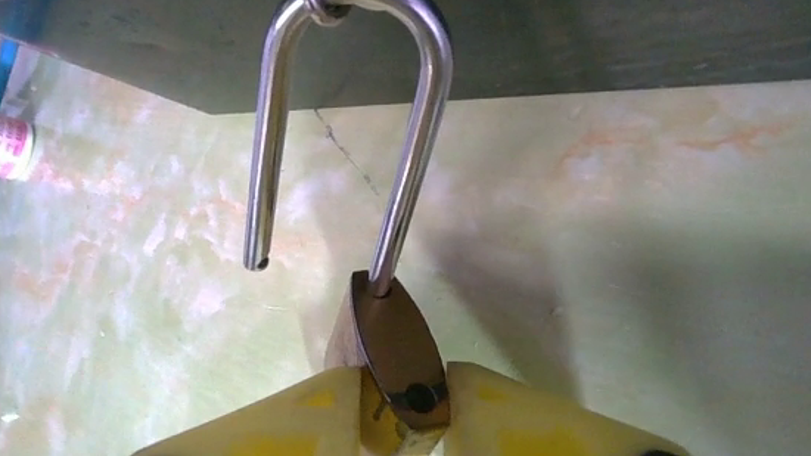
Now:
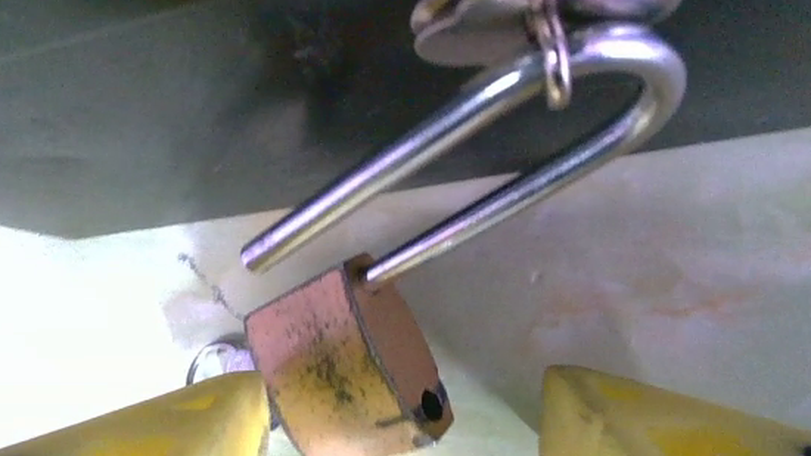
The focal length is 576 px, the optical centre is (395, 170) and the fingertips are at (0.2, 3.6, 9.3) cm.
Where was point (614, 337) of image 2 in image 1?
[639, 168]
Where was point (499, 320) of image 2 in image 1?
[538, 153]
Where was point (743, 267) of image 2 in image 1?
[787, 100]
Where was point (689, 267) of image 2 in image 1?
[727, 102]
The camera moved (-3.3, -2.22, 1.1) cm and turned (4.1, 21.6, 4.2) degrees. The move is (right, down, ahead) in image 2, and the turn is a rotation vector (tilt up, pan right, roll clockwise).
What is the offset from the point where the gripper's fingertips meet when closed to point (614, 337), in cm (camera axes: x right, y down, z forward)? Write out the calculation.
In image 1: (639, 168)
Lens distortion: small
Without the rotation = (639, 168) rotated by (-4.1, -21.6, -4.2) degrees = (410, 199)
Disparity in x = 410 - 614 = -204 px
Pixels from centre = 410 - 395 = 15 px
Depth = (focal length * move right - pixels from centre * move ahead) / disparity = (576 * (-3.3) - 15 * 1.1) / (-204) = (-1900.8 - 16.5) / (-204) = -1917.3 / (-204) = 9.4 cm
Right of the camera = (x - centre x) * depth / focal length = (614 - 395) * 9.4 / 576 = 3.6 cm
Down from the camera = (y - centre y) * depth / focal length = (337 - 170) * 9.4 / 576 = 2.7 cm
From the fingertips = (right, down, depth) - fingertips = (3.6, 2.7, 9.4) - (0.2, 3.6, 9.3) = (3.4, -0.9, 0.1) cm
If I closed now, would that point be between the fingertips? maybe
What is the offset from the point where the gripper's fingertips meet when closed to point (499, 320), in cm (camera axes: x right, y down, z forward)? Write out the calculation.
In image 1: (538, 153)
Lens distortion: small
Without the rotation = (538, 153) rotated by (-4.1, -21.6, -4.2) degrees = (318, 192)
Disparity in x = 318 - 499 = -181 px
Pixels from centre = 318 - 395 = -77 px
Depth = (focal length * move right - pixels from centre * move ahead) / disparity = (576 * (-3.3) - (-77) * 1.1) / (-181) = (-1900.8 - (-84.7)) / (-181) = -1816.1 / (-181) = 10.0 cm
Right of the camera = (x - centre x) * depth / focal length = (499 - 395) * 10.0 / 576 = 1.8 cm
Down from the camera = (y - centre y) * depth / focal length = (320 - 170) * 10.0 / 576 = 2.6 cm
From the fingertips = (right, down, depth) - fingertips = (1.8, 2.6, 10.0) - (0.2, 3.6, 9.3) = (1.6, -1.0, 0.7) cm
If I closed now, would that point be between the fingertips? maybe
